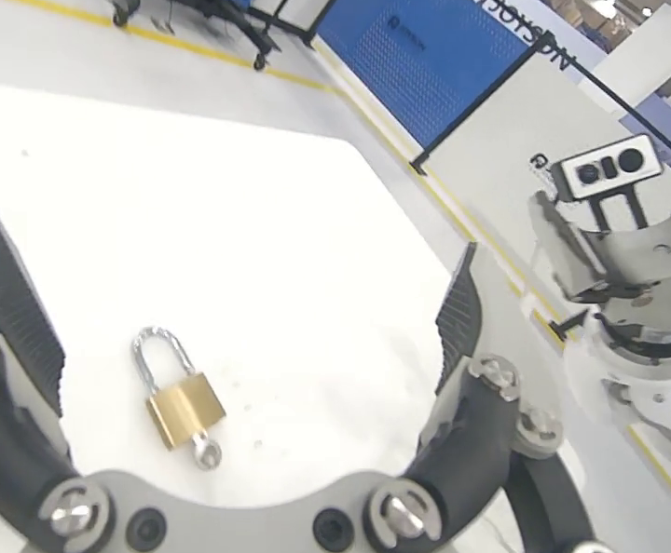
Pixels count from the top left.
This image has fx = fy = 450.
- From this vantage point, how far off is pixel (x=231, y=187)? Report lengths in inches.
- The camera is 18.1 in from pixel (x=231, y=187).
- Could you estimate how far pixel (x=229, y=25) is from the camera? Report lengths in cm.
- Around 271.6 cm.
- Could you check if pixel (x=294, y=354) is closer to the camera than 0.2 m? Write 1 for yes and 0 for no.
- 0
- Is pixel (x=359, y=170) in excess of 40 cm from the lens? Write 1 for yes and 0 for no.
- 1
